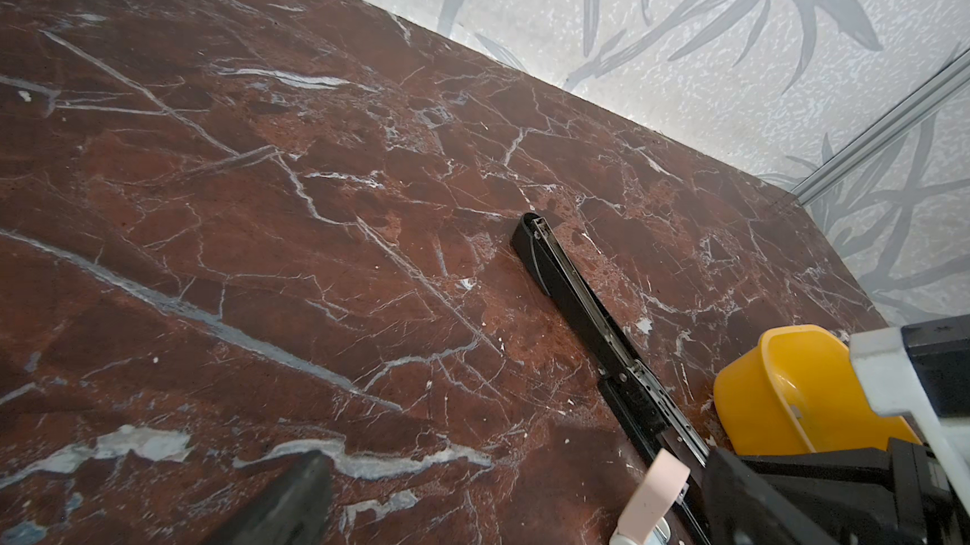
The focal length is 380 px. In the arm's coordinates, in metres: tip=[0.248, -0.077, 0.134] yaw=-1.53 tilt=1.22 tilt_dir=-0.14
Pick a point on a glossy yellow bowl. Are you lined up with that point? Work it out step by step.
Glossy yellow bowl: at (754, 388)
Going straight down, the gripper lands at: (394, 540)
Offset right in the picture ≈ 0.248 m
Offset up in the picture ≈ 0.096 m
Picture right, in the arm's axes = (cos(yaw), sin(yaw)) = (cos(-1.53), sin(-1.53)) = (0.041, -0.999)
Picture up, in the arm's axes = (-sin(yaw), cos(yaw)) = (0.999, 0.041)
Move = offset right * picture right + offset up * picture up = 0.248 * (0.041, -0.999) + 0.096 * (0.999, 0.041) = (0.106, -0.244) m
New position = tip + move = (0.248, -0.077) + (0.106, -0.244) = (0.354, -0.321) m
Length of the move = sqrt(0.106^2 + (-0.244)^2) = 0.266 m
Lined up (within 0.02 m)? 0.266 >= 0.02, so no
